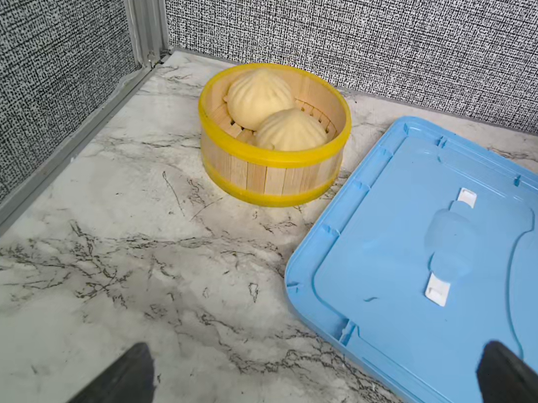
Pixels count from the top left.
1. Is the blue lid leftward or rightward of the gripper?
right
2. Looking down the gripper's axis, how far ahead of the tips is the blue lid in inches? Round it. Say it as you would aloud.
seven inches
